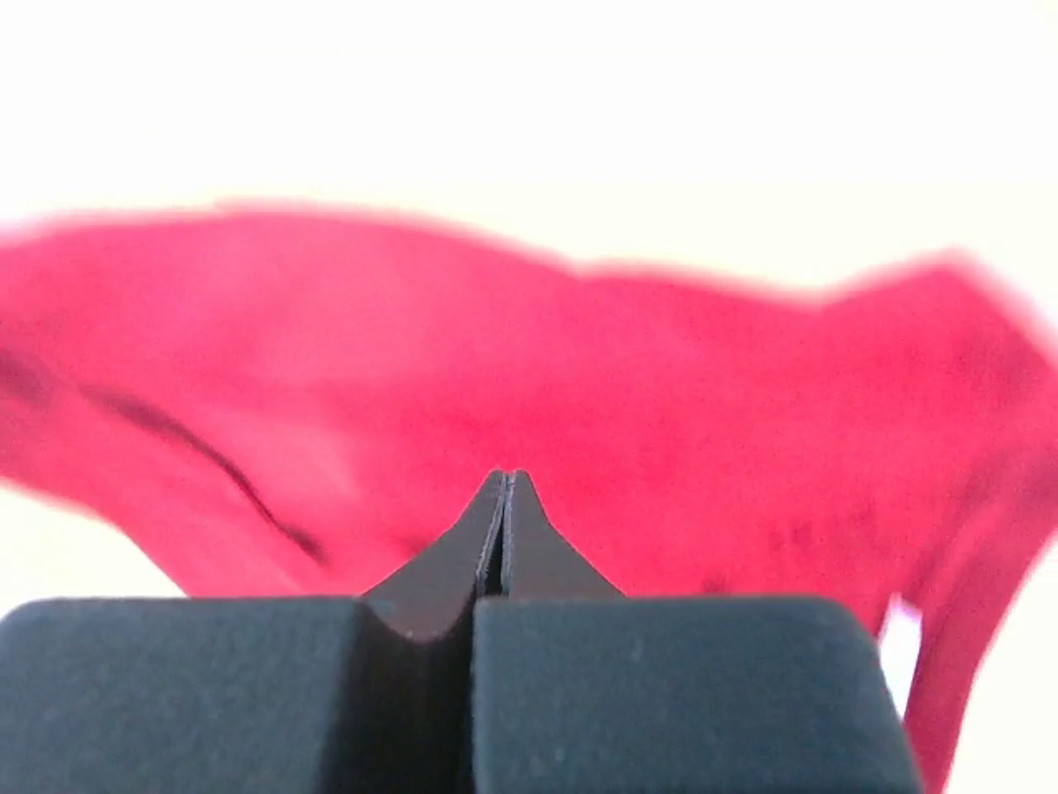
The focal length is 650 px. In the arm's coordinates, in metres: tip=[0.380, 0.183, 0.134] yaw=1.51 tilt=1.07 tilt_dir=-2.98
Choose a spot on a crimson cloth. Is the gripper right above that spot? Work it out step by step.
Crimson cloth: pixel (281, 392)
Where the gripper would land: (628, 490)
Error right in the image: about -0.174 m
Error up in the image: about 0.051 m
Image right, in the arm's axes = (cos(yaw), sin(yaw)) = (cos(1.51), sin(1.51)) = (0.061, 0.998)
Image up, in the arm's axes = (-sin(yaw), cos(yaw)) = (-0.998, 0.061)
Move = error right * image right + error up * image up = -0.174 * (0.061, 0.998) + 0.051 * (-0.998, 0.061) = (-0.062, -0.171) m
Goal = tip + move = (0.380, 0.183) + (-0.062, -0.171) = (0.318, 0.012) m
Distance to move = sqrt((-0.062)^2 + (-0.171)^2) = 0.182 m
Lined up (within 0.02 m)? 0.182 >= 0.02, so no
